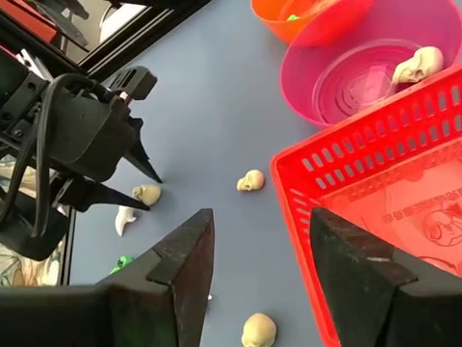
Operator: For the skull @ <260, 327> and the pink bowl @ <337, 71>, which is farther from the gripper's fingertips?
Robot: the pink bowl
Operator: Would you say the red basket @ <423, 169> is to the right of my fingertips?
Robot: yes
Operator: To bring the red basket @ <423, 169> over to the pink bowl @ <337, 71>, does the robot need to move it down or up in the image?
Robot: up
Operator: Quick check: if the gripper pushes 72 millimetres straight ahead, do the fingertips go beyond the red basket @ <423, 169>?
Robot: no
